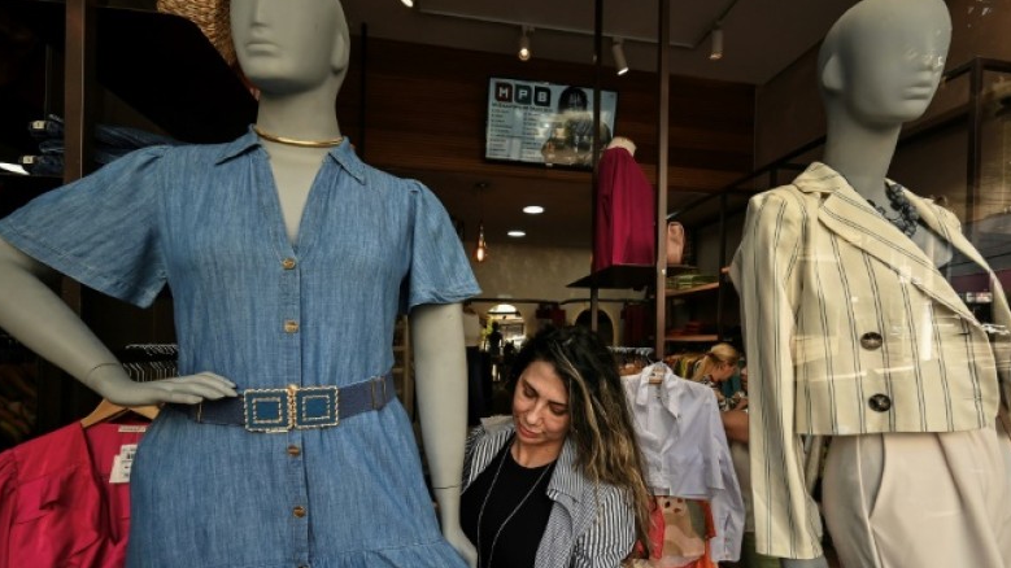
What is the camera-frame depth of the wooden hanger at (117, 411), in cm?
134.0
